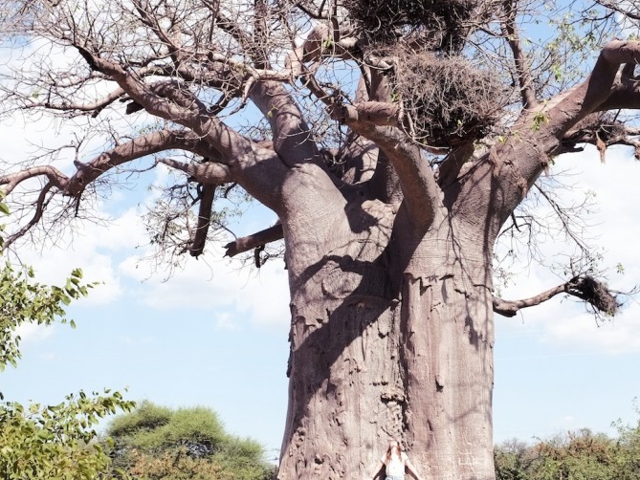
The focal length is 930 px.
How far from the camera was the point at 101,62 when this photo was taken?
27.8 ft

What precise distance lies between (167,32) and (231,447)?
40.3 feet

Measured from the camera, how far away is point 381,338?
8.96 m

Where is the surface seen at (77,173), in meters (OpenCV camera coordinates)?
(-2.54, -0.70, 9.89)

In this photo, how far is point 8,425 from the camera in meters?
3.89

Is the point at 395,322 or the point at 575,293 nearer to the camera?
the point at 395,322

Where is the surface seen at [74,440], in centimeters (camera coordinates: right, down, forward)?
(-109, 89, 413)

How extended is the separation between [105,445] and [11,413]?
1.25 metres

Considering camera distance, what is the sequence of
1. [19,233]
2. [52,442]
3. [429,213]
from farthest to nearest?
[19,233]
[429,213]
[52,442]

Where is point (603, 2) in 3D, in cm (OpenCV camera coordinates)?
(264, -221, 854)

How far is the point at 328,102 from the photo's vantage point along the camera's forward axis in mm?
7697

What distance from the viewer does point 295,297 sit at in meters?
9.28

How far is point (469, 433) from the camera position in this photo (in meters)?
8.64

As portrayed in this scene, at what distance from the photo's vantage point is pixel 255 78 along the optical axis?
7.61 metres

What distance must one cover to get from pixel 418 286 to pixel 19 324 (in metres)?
4.97

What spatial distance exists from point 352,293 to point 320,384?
3.08 ft

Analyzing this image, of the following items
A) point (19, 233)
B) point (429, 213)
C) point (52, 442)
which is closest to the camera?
point (52, 442)

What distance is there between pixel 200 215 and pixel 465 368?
4.63 m

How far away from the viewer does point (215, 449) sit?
19.1 m

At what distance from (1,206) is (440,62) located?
155 inches

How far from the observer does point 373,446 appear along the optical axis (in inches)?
340

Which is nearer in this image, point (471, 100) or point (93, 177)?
point (471, 100)

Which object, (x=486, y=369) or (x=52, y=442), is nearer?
(x=52, y=442)
